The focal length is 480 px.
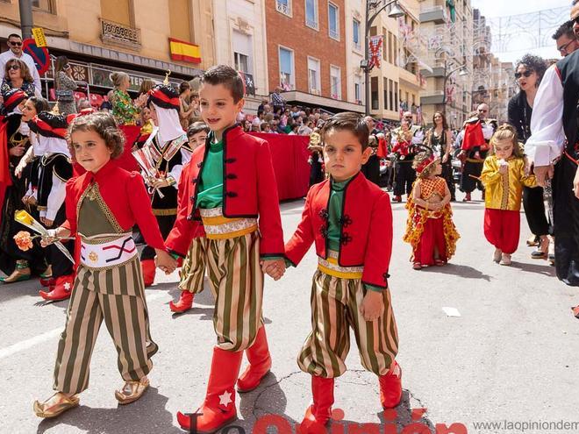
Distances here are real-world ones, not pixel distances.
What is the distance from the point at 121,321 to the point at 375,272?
55.7 inches

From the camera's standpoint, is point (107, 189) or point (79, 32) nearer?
point (107, 189)

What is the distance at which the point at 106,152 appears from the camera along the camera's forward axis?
8.73 feet

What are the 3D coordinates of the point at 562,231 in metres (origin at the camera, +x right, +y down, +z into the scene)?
(2.13, 0.11, 3.96)

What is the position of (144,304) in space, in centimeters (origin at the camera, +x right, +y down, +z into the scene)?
(-84, 50, 273)

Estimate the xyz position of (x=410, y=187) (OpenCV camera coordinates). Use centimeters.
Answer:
(290, -72, 1198)

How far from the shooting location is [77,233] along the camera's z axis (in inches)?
107

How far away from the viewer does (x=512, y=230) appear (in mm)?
5654

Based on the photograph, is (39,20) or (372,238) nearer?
(372,238)

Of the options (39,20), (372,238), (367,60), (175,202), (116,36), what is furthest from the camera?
(367,60)

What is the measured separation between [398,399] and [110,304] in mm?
1625

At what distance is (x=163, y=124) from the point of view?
4.78 metres

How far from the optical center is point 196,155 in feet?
8.60

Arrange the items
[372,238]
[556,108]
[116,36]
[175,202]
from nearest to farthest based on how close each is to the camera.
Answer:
1. [372,238]
2. [556,108]
3. [175,202]
4. [116,36]

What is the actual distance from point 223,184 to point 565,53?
4.28 m

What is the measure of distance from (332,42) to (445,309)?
26089 mm

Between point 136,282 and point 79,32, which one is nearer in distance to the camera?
point 136,282

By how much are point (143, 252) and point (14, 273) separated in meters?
1.51

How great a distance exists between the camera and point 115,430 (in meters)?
2.38

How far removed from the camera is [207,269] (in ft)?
8.54

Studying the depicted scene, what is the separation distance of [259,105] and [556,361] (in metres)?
17.7

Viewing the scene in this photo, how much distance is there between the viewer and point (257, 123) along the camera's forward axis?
15.4 metres

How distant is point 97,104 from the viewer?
39.9 ft
